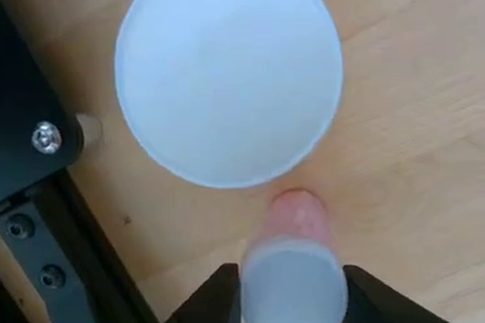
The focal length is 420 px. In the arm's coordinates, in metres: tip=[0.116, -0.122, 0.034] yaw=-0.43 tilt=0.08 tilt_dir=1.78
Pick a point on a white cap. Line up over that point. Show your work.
White cap: at (292, 290)
Going straight down, the gripper lands at: (293, 282)
Gap right in the image ≈ 0.000 m
Gap up in the image ≈ 0.005 m
Image right, in the arm's axes = (cos(yaw), sin(yaw)) = (cos(-0.43), sin(-0.43)) = (0.909, -0.417)
Image up, in the arm's axes = (-sin(yaw), cos(yaw)) = (0.417, 0.909)
Move = gap right × image right + gap up × image up = 0.000 × (0.909, -0.417) + 0.005 × (0.417, 0.909) = (0.002, 0.005) m
Target = tip + move = (0.116, -0.122) + (0.002, 0.005) = (0.118, -0.117) m
Length of the move = √(0.002² + 0.005²) = 0.005 m
Lined up already (within 0.02 m)? 0.005 < 0.02, so yes
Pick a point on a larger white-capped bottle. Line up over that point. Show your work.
Larger white-capped bottle: at (227, 77)
Going straight down, the gripper lands at: (293, 282)
Gap right in the image ≈ -0.013 m
Gap up in the image ≈ 0.051 m
Image right, in the arm's axes = (cos(yaw), sin(yaw)) = (cos(-0.43), sin(-0.43)) = (0.909, -0.417)
Image up, in the arm's axes = (-sin(yaw), cos(yaw)) = (0.417, 0.909)
Move = gap right × image right + gap up × image up = -0.013 × (0.909, -0.417) + 0.051 × (0.417, 0.909) = (0.009, 0.052) m
Target = tip + move = (0.116, -0.122) + (0.009, 0.052) = (0.125, -0.070) m
Length of the move = √(0.009² + 0.052²) = 0.053 m
Lined up already (within 0.02 m)? 0.053 ≥ 0.02, so no
